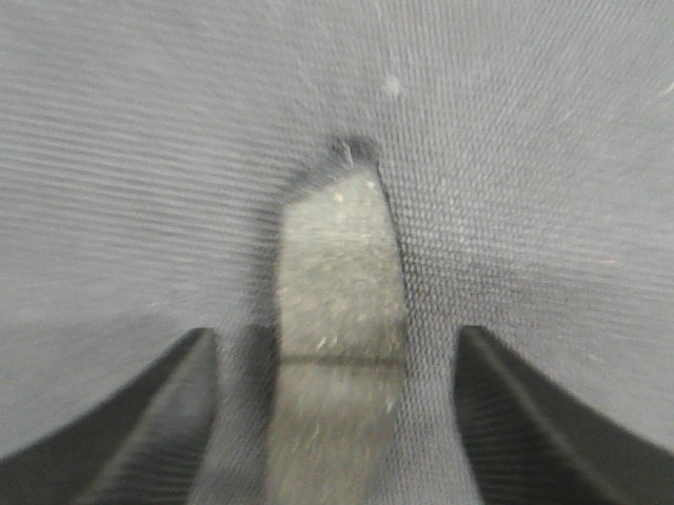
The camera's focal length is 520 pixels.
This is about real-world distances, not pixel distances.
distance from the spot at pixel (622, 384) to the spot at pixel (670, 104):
0.087m
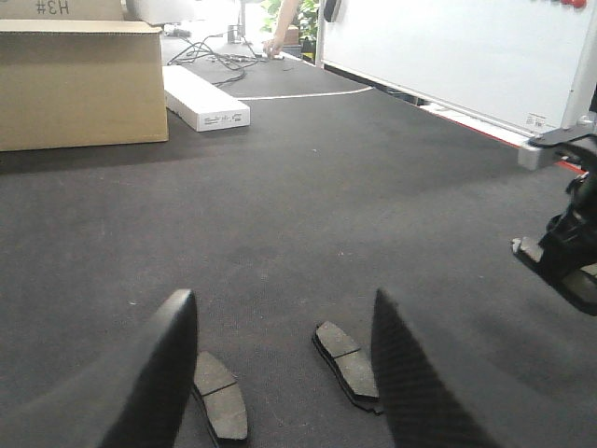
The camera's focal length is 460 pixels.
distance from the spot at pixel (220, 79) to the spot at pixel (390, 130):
0.745m
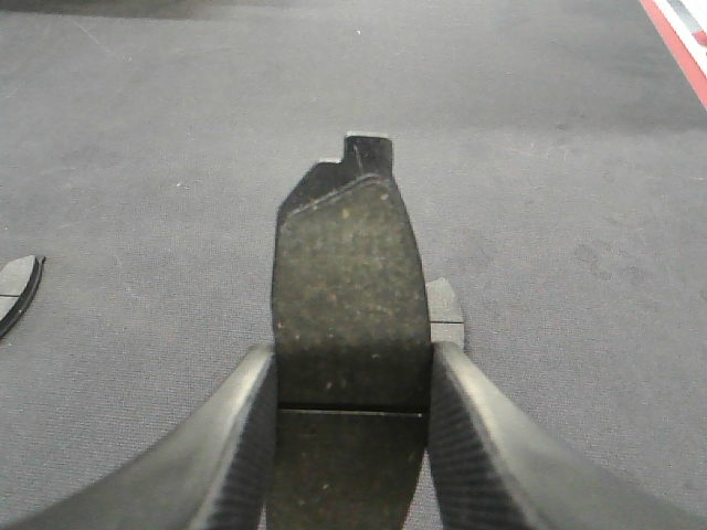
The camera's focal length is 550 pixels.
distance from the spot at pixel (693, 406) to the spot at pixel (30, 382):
0.499m
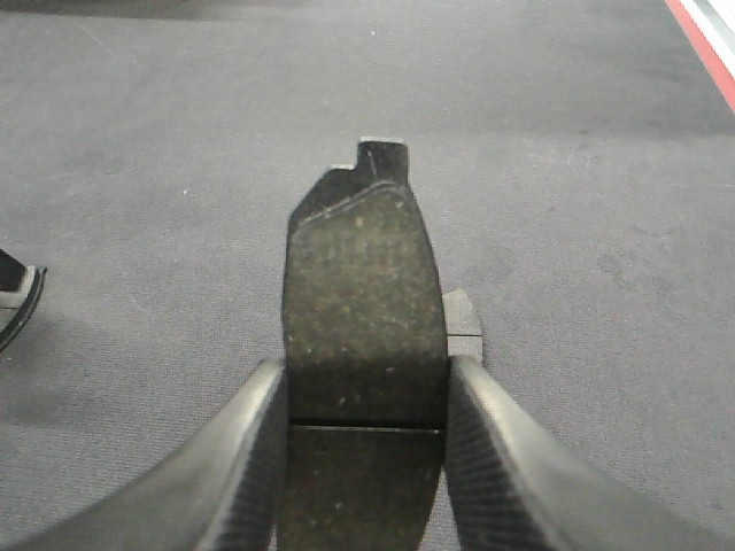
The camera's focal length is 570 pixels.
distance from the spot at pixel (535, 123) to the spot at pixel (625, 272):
0.248m
